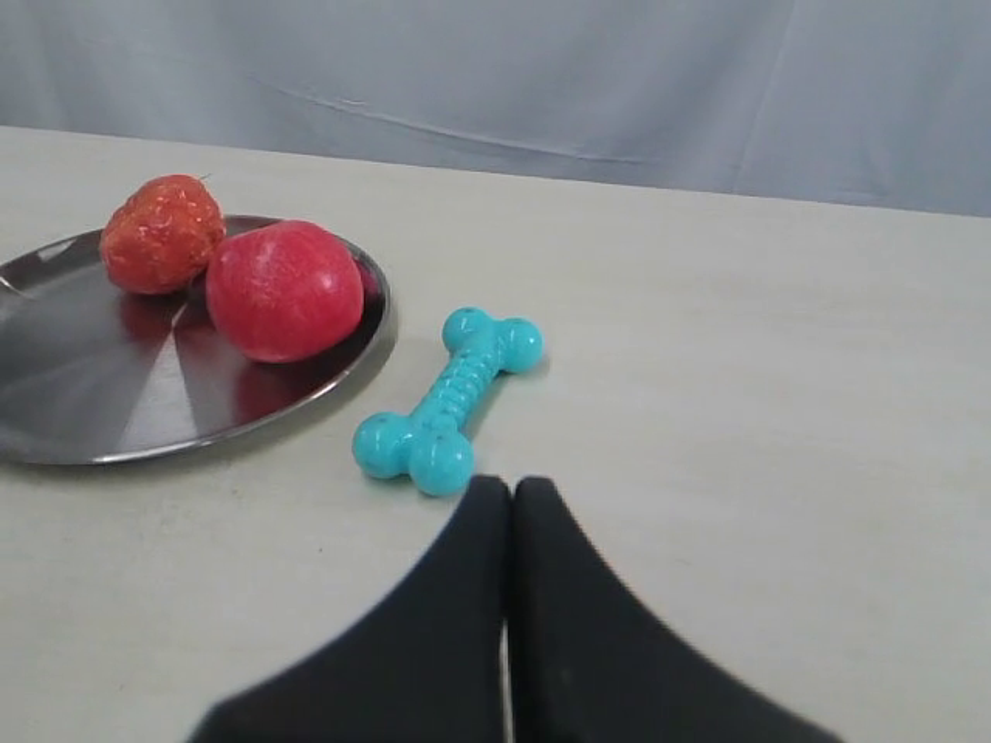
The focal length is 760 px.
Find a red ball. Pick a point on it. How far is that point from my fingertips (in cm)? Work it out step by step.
Where the fingertips would meet: at (503, 553), depth ≈ 12.0 cm
Red ball: at (284, 279), depth ≈ 40.2 cm
Forward = object depth - fingertip depth = 40.2 - 12.0 = 28.2 cm
Right of the fingertips ≈ -11.2 cm
Down from the fingertips ≈ -6.5 cm
Total distance = sqrt(forward^2 + right^2 + down^2) = sqrt(28.2^2 + (-11.2)^2 + (-6.5)^2) = 31.0 cm
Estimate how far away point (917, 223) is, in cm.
62.8
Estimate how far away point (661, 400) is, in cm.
43.2
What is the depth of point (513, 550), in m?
0.099
